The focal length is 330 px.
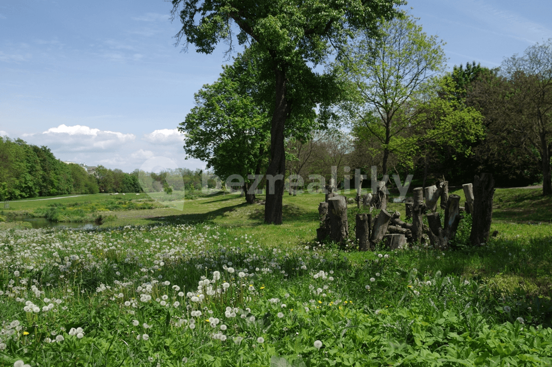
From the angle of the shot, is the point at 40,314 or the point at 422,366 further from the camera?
the point at 40,314

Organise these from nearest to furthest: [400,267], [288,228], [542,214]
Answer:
[400,267], [288,228], [542,214]

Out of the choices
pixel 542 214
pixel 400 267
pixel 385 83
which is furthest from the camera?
pixel 385 83

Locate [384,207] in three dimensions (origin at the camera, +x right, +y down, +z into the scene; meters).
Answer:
(4.97, 1.08, 15.24)

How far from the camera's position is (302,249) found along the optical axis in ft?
29.7

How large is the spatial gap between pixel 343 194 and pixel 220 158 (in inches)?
838

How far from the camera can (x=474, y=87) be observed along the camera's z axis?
127ft

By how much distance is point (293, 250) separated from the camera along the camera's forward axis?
872cm

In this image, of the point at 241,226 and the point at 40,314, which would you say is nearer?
the point at 40,314

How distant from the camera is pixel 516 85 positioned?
25.4m

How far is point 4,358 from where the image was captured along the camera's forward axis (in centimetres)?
283

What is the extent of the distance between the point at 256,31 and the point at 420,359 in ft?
50.6

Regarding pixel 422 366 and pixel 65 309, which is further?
pixel 65 309

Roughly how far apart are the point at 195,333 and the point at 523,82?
2969 cm

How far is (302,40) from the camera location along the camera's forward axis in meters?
17.5

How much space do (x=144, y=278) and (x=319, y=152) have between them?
45148 millimetres

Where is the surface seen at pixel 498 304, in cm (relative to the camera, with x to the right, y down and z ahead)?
(270, 147, 404)

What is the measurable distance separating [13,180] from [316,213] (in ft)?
191

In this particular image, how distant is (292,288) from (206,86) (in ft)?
93.9

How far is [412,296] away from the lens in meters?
4.39

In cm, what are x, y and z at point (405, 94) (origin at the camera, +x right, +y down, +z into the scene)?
(1010, -692, 2592)

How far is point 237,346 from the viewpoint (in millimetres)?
3088

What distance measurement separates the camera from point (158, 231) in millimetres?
13289
